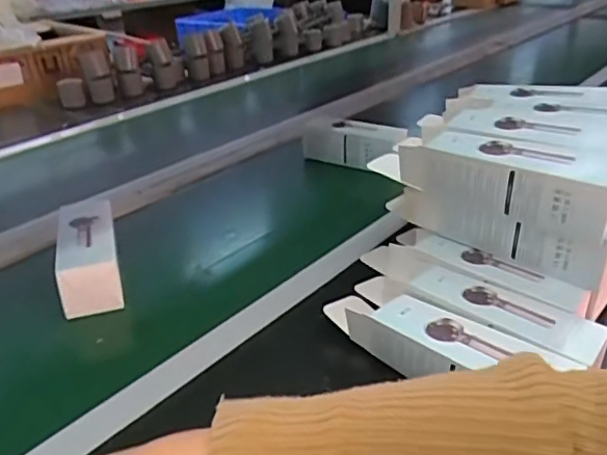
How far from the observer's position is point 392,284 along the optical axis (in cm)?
55.0

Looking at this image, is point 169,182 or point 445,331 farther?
point 169,182

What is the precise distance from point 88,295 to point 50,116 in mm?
953

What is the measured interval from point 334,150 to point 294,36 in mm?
805

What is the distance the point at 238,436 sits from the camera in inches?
11.64

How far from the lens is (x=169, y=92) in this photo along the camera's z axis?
143.5 centimetres

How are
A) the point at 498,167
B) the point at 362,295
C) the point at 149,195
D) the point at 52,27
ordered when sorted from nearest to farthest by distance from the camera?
1. the point at 498,167
2. the point at 362,295
3. the point at 149,195
4. the point at 52,27

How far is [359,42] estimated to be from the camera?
1770mm

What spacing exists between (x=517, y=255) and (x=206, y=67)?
115.2cm

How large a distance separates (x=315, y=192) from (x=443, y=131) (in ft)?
1.426

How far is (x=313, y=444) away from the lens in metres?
0.294

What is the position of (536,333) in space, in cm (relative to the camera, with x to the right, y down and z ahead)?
(19.2, 8.8, 48.7)

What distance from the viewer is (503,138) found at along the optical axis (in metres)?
0.562

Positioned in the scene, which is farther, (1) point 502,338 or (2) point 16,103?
(2) point 16,103

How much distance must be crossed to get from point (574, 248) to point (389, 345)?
0.191 meters

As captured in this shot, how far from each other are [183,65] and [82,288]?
101.9 centimetres

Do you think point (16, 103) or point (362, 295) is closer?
point (362, 295)

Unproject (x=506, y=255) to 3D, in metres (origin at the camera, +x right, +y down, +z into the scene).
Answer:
(0.198, 0.027, 0.576)

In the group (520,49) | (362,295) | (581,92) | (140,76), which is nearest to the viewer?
(362,295)

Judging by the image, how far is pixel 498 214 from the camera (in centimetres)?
55.1

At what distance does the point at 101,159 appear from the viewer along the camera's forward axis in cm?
135.4

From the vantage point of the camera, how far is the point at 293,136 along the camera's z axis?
1015mm

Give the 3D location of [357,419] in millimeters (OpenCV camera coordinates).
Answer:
(27, 97, 299)
